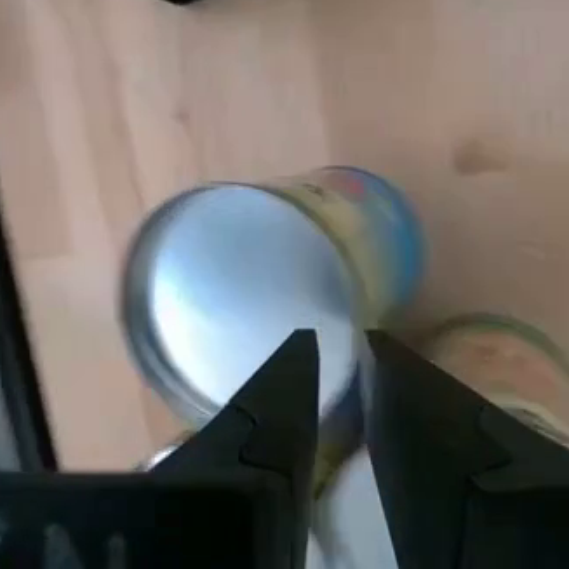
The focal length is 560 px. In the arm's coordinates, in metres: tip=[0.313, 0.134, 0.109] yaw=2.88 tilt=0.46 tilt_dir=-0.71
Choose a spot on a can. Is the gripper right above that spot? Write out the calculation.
Can: pixel (489, 348)
Going straight down, the gripper lands at: (445, 258)
Offset right in the picture ≈ 0.021 m
Offset up in the picture ≈ -0.022 m
Picture right, in the arm's axes = (cos(yaw), sin(yaw)) = (cos(2.88), sin(2.88)) = (-0.966, 0.259)
Picture up, in the arm's axes = (-sin(yaw), cos(yaw)) = (-0.259, -0.966)
Move = offset right × picture right + offset up × picture up = 0.021 × (-0.966, 0.259) + (-0.022) × (-0.259, -0.966) = (-0.015, 0.027) m
Goal = tip + move = (0.313, 0.134) + (-0.015, 0.027) = (0.298, 0.161) m
Distance to move = √((-0.015)² + 0.027²) = 0.031 m
Lined up (within 0.02 m)? 0.031 ≥ 0.02, so no
